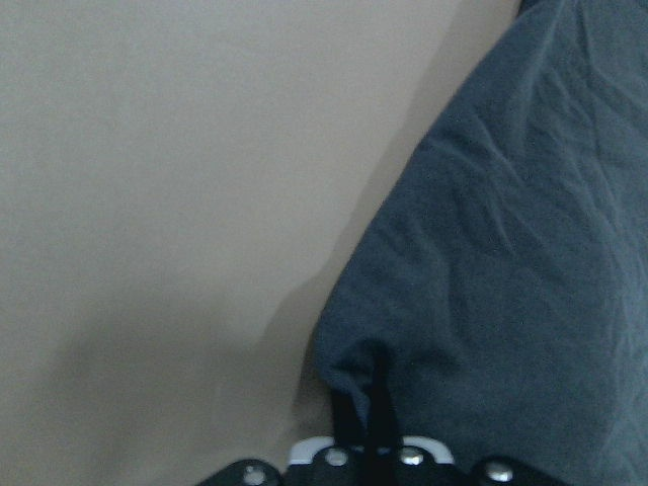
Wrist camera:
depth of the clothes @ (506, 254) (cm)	20
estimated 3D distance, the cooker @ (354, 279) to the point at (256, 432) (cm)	Can't see any cooker
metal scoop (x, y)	Not visible
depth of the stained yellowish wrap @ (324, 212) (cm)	Not found
